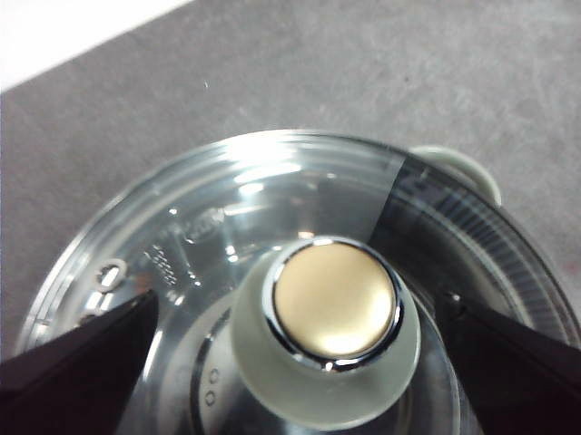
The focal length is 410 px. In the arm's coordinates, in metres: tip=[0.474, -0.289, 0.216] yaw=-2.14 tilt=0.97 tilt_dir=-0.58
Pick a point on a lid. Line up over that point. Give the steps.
Lid: pixel (184, 235)
Spot straight below the gripper: (296, 303)
Offset right in the image ≈ -0.061 m
Offset up in the image ≈ 0.069 m
Image right, in the arm's axes = (cos(yaw), sin(yaw)) = (cos(-2.14), sin(-2.14)) = (-0.539, -0.842)
Image up, in the arm's axes = (-sin(yaw), cos(yaw)) = (0.842, -0.539)
Move = offset right × image right + offset up × image up = -0.061 × (-0.539, -0.842) + 0.069 × (0.842, -0.539) = (0.091, 0.014) m
Goal = tip + move = (0.474, -0.289) + (0.091, 0.014) = (0.565, -0.275) m
Distance to move = √(0.091² + 0.014²) = 0.092 m
Lined up already (within 0.02 m)? 0.092 ≥ 0.02, so no
